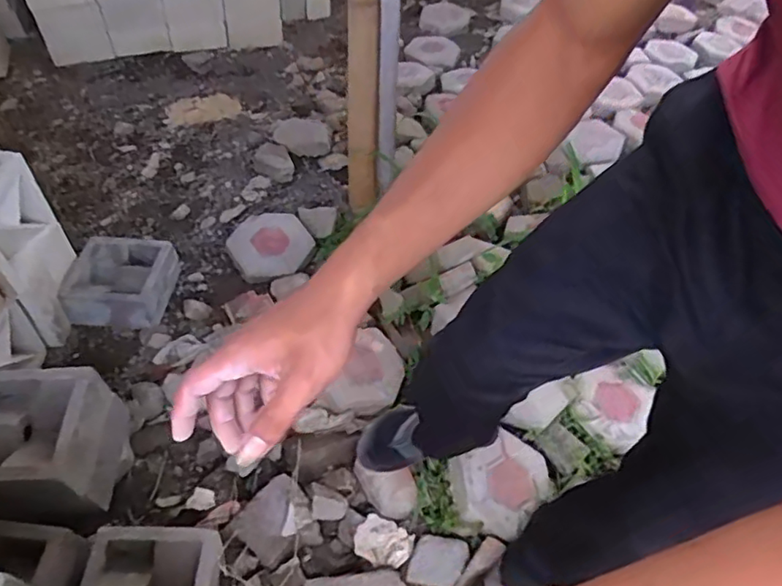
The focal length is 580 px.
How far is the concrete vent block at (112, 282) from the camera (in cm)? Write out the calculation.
Endpoints: (61, 282), (176, 282)
Real span ≈ 27.3 cm
Span in pixels = 176 − 61 = 115 px
Distance = focal length × real span ÷ span in pixels = 580 × 27.3 ÷ 115 = 137.7 cm
